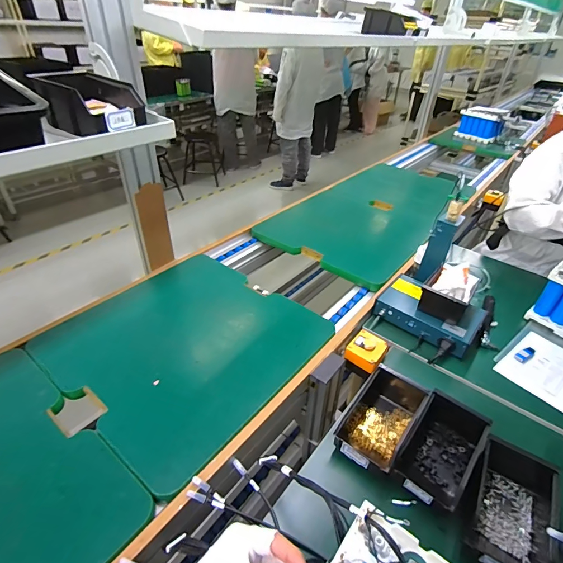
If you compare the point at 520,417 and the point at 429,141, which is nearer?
the point at 520,417

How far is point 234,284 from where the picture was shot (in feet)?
3.15

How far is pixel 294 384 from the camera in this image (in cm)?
69.1

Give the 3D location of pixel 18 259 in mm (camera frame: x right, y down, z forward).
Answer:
(-1673, -136, 2272)

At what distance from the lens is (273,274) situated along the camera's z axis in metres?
2.71

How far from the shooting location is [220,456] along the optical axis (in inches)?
22.55

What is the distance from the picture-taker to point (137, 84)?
765 mm

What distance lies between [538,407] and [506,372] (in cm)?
9.1

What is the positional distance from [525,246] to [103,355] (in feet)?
4.07

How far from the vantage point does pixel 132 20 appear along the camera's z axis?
706mm

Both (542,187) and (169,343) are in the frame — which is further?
(542,187)

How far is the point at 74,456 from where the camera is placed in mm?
566

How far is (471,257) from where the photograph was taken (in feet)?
3.94

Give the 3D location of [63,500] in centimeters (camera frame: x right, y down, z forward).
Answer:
(-32.2, 32.5, 52.1)

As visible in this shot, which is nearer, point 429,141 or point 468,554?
point 468,554

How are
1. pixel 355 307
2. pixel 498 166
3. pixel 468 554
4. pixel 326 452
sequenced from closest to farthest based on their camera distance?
pixel 468 554
pixel 326 452
pixel 355 307
pixel 498 166

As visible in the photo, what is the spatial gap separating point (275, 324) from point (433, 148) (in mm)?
1930

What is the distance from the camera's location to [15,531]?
1.592 feet

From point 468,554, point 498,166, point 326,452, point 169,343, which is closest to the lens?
point 468,554

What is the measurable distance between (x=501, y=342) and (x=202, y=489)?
0.77m

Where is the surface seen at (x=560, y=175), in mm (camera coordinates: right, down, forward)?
(776, -294, 966)

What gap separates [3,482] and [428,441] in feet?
2.25

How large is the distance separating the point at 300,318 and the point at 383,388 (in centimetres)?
24.5
